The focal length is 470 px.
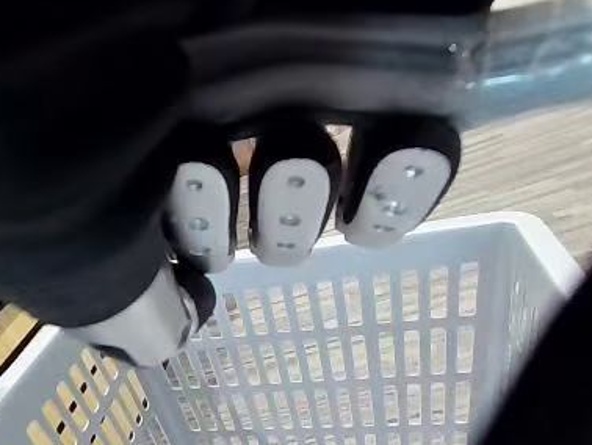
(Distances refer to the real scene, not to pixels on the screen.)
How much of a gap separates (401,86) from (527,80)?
0.02 metres

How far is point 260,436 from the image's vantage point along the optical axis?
0.34m

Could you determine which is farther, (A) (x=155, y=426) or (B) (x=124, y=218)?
(A) (x=155, y=426)

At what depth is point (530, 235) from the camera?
0.23 metres

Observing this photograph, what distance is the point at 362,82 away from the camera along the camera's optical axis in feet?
0.26

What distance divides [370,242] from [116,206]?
0.179 feet

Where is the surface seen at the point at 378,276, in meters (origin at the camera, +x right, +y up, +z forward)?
(0.046, -0.032, 0.284)

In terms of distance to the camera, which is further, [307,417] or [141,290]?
[307,417]

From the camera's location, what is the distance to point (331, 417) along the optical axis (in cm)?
33.5

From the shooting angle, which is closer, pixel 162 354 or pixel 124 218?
pixel 124 218

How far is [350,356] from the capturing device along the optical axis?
0.31 metres

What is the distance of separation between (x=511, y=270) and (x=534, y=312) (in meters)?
0.05

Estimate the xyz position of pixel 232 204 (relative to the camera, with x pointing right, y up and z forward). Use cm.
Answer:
(-1.1, 0.3, 8.6)

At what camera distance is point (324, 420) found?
337 mm

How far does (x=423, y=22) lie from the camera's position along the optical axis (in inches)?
3.00

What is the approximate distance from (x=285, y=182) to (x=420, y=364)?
256 millimetres

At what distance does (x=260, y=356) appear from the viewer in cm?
31.7

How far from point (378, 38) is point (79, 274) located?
0.185ft

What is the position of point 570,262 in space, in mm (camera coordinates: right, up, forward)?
(102, -16, 202)

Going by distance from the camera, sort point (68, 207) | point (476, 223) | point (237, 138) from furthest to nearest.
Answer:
point (476, 223) > point (237, 138) > point (68, 207)

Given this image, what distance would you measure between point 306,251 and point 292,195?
1.7cm

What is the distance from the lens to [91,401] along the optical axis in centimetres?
26.2

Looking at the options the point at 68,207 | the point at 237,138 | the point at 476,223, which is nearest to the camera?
the point at 68,207
